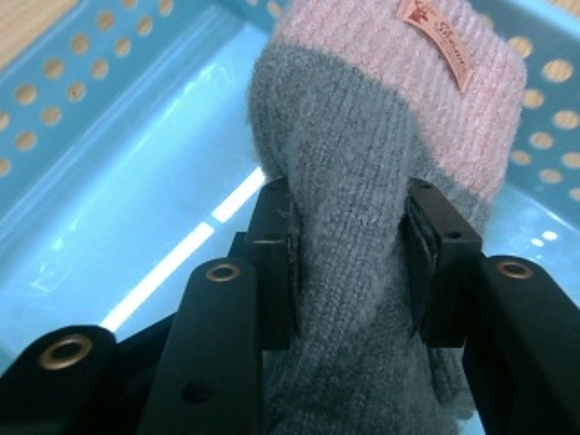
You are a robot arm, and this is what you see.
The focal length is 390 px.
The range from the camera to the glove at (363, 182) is 9.1 centimetres.
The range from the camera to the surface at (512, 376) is 5.8 centimetres.
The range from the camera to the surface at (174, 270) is 18.2 centimetres.
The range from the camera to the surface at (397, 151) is 9.5 centimetres.
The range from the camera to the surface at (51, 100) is 17.4 centimetres.
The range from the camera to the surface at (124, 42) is 18.8 centimetres.
